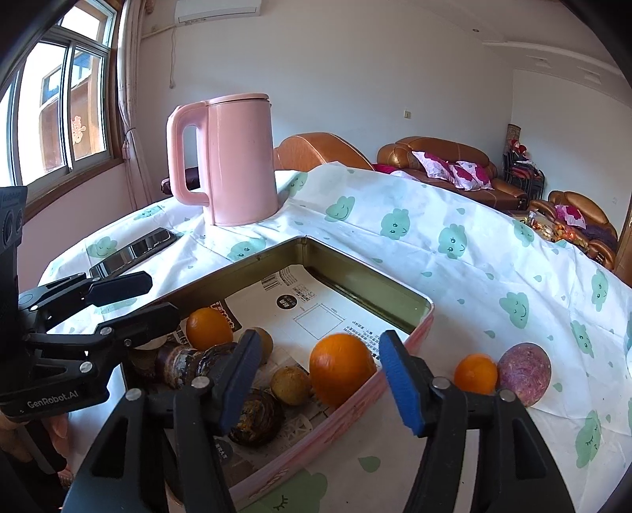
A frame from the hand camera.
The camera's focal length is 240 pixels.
Which is further into the scene, point (243,100) or point (256,435)? Format: JSON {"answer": "point (243,100)"}
From the camera, how far is point (343,332)? [metres] Format: JSON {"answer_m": 0.198}
How much further away from here is point (162,102) than the counter @ (454,253)? [metres] Format: JSON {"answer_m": 1.118}
Is the camera more than 1 m away from point (360,96)? Format: JSON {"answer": true}
Along the viewing direction, how far away is point (164,292)? [metres] Format: JSON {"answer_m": 0.227}
what is distance of point (382,94) to the camera
[metres] Format: JSON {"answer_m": 2.084}
In three-dimensional space, how far apart are point (256,435) and the counter @ (454,253)? [metres] Format: JSON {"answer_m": 0.320}
